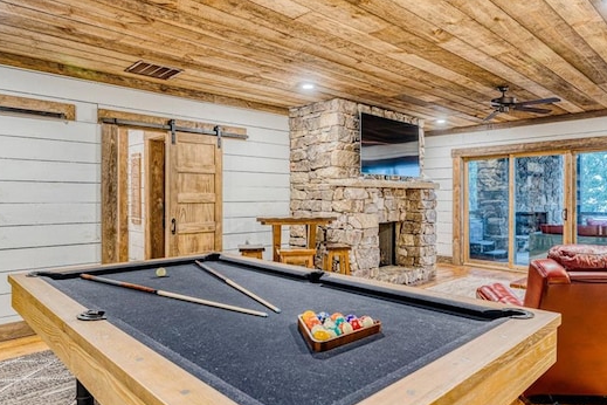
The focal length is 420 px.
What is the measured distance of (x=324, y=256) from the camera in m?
5.24

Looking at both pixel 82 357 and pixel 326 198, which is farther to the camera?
pixel 326 198

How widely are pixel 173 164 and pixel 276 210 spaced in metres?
1.49

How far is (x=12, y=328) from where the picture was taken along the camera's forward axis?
378 cm

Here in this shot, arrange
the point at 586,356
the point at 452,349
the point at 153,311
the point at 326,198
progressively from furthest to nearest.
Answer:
the point at 326,198
the point at 586,356
the point at 153,311
the point at 452,349

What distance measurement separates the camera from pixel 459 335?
1.33 m

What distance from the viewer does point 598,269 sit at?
2081 millimetres

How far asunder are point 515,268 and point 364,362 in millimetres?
6513

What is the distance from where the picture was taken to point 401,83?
4.49m

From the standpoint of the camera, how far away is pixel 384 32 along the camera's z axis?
311 cm

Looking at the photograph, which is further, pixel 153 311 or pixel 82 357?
pixel 153 311

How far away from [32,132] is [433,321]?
387 cm

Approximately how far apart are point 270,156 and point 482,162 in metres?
3.96

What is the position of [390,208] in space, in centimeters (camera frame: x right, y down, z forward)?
(126, 10, 606)

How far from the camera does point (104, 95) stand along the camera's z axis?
169 inches

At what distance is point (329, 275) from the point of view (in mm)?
2226

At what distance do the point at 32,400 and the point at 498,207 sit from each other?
6815 mm

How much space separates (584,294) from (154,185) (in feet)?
18.8

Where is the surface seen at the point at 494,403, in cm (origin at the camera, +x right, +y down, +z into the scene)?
(52, 55, 111)

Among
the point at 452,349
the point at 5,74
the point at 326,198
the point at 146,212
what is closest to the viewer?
the point at 452,349

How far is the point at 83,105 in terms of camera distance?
4.16 m

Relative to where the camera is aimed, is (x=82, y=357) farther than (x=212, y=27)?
No

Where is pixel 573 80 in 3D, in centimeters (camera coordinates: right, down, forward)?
(282, -127, 434)
